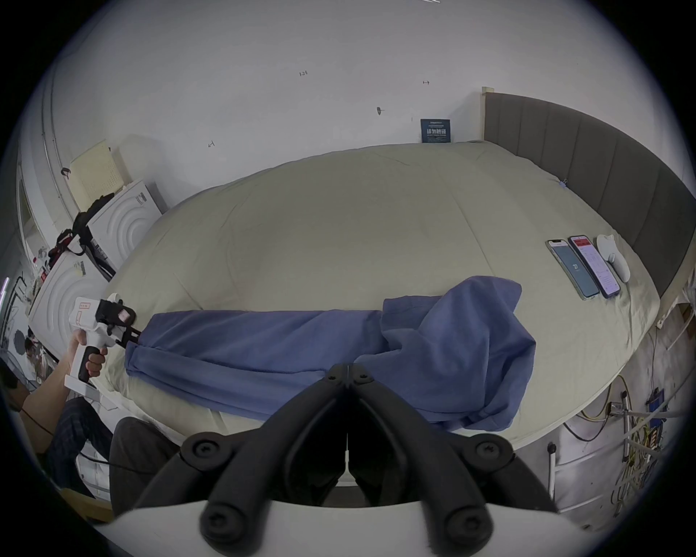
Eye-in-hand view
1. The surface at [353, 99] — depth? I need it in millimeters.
Close to 792 millimeters.
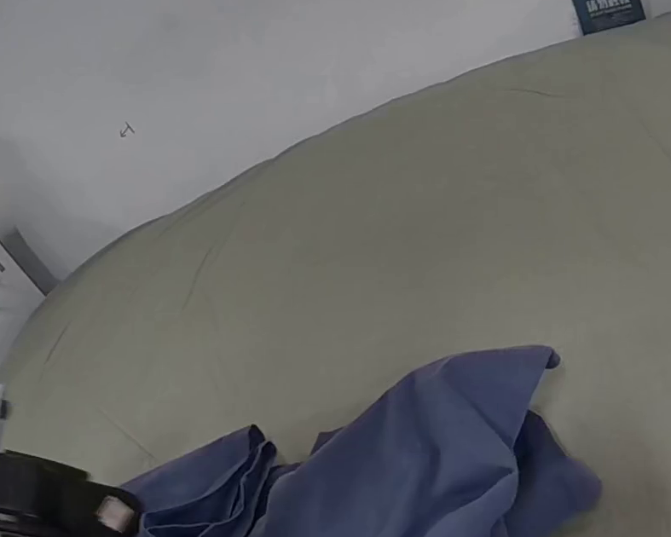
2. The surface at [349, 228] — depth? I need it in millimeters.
Close to 595 millimeters.
